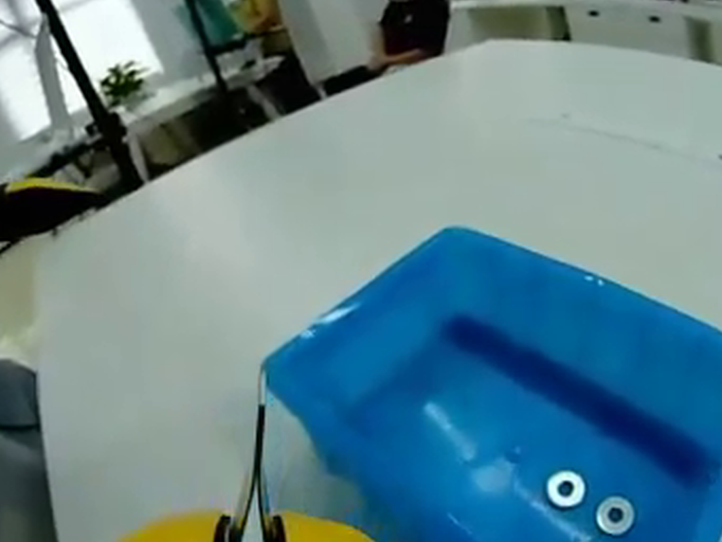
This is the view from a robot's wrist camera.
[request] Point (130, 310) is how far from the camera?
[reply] I'd say 33.5 centimetres.
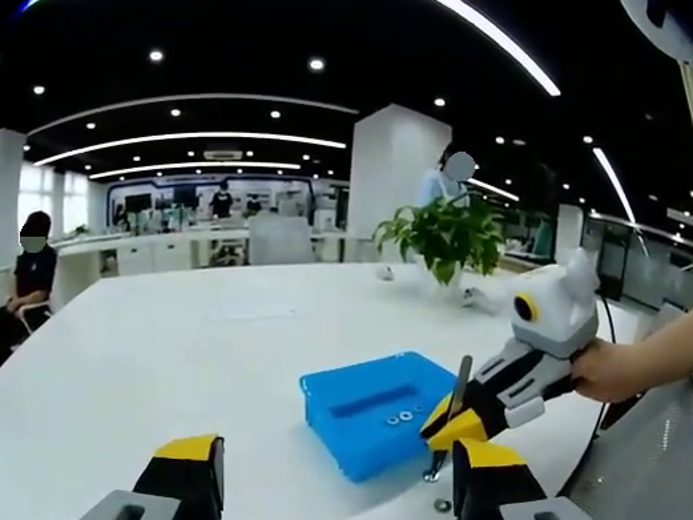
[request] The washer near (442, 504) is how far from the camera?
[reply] I'd say 16.1 centimetres.
